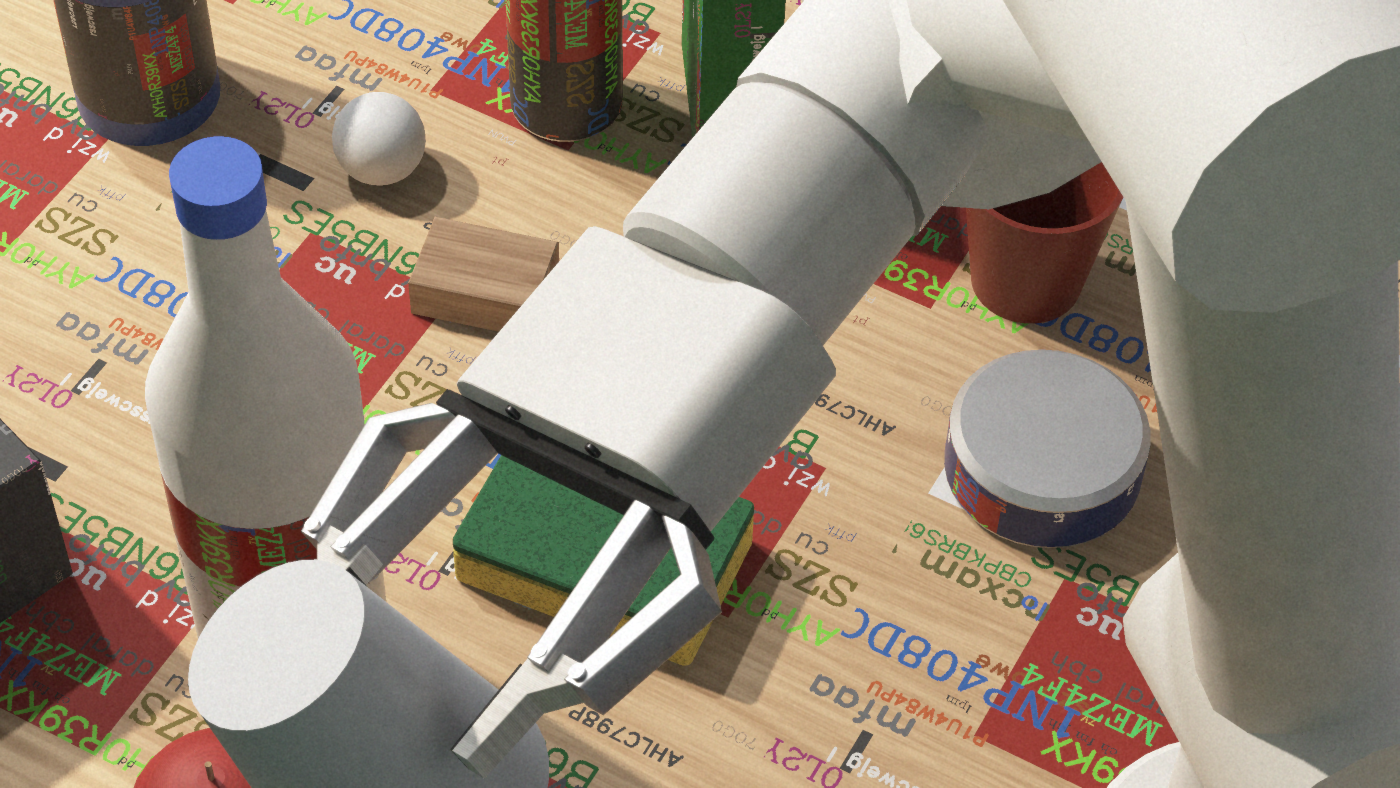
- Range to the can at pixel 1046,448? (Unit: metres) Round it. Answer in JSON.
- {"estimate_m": 1.21}
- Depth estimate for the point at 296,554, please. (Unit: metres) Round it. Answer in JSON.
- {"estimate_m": 1.05}
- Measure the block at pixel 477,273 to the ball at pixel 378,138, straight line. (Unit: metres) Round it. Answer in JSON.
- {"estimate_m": 0.08}
